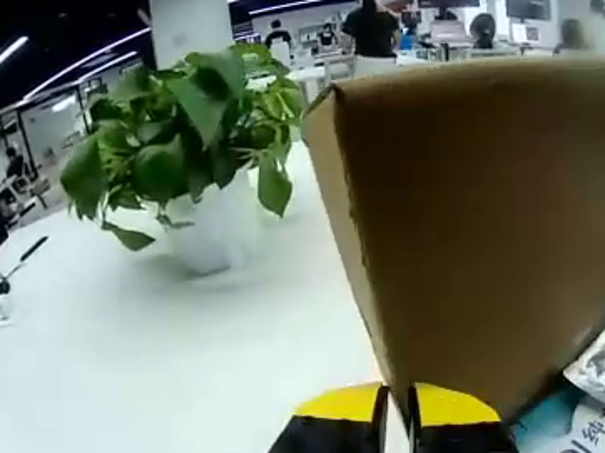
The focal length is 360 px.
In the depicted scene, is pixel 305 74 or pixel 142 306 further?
pixel 305 74

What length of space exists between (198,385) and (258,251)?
231 mm

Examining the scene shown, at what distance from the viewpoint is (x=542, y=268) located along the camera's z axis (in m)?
0.123

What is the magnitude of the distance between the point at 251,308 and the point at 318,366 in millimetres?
126

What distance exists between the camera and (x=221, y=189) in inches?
16.78

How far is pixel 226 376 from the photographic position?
32.6 cm

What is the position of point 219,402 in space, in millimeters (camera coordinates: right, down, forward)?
(-87, 162, 300)

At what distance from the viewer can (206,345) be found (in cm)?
37.1

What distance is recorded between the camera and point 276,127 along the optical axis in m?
0.461

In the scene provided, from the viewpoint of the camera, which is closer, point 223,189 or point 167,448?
point 167,448

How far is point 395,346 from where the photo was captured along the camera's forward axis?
0.106 meters

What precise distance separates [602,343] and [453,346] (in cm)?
16.8

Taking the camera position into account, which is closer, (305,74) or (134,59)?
(305,74)

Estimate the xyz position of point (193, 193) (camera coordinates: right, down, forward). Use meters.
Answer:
(-0.129, -0.037, 0.396)

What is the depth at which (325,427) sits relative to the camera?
0.081 m

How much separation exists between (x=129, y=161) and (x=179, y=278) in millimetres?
202

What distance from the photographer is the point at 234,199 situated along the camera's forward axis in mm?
455

